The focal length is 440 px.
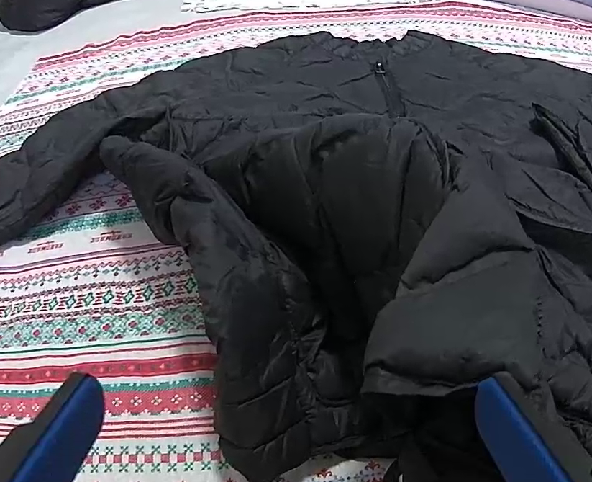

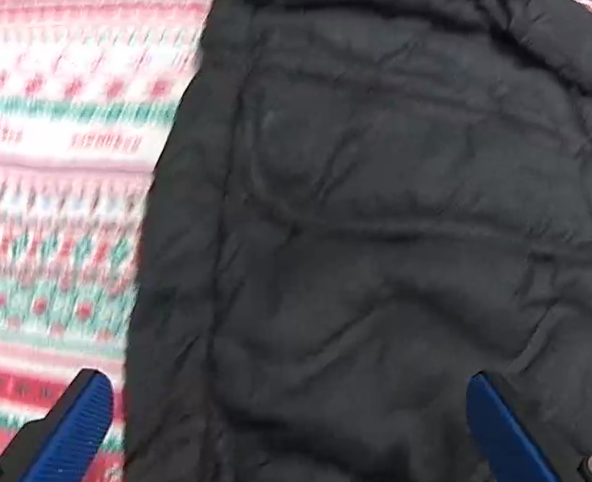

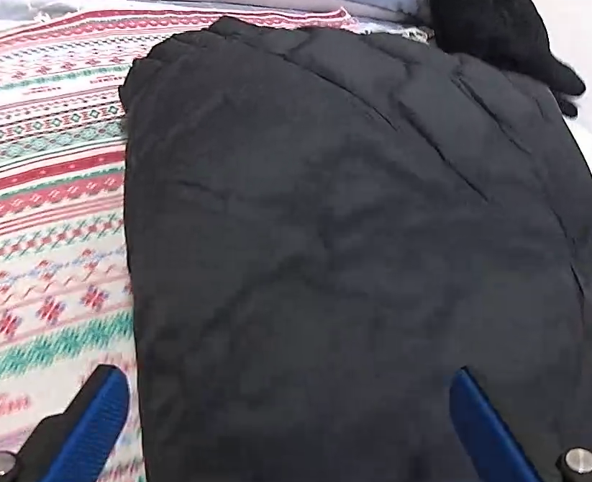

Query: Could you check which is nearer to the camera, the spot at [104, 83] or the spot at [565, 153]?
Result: That's the spot at [565, 153].
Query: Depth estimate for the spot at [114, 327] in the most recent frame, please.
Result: 21.1 centimetres, roughly.
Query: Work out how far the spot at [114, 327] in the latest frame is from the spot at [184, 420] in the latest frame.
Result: About 7.7 centimetres.
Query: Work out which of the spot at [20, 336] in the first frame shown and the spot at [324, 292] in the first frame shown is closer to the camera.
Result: It looks like the spot at [324, 292] in the first frame shown is nearer.
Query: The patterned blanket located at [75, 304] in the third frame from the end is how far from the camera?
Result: Close to 34.5 centimetres.
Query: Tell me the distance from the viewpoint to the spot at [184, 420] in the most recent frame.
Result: That's 15.8 centimetres.
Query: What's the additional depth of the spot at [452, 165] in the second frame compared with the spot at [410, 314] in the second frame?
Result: I'd say 4.2 centimetres.
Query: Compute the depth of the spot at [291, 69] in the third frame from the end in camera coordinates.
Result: It's roughly 49.4 centimetres from the lens.
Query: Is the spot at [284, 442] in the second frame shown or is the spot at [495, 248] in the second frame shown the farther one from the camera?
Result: My answer is the spot at [495, 248] in the second frame shown.
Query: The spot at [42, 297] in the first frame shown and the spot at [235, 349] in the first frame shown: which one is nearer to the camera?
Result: The spot at [235, 349] in the first frame shown is the nearer one.
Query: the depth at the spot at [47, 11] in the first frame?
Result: Around 81.1 centimetres.
